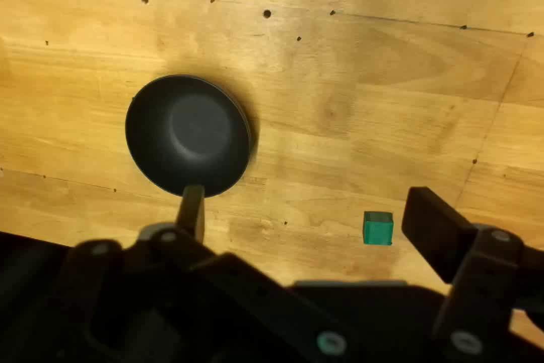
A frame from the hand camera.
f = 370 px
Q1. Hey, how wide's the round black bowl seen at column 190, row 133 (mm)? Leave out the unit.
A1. 184

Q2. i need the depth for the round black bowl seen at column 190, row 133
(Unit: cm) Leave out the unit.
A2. 55.2

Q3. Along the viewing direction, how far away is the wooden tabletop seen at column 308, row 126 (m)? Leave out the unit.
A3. 0.509

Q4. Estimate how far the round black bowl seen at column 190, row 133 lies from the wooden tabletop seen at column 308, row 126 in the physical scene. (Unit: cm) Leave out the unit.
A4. 17.4

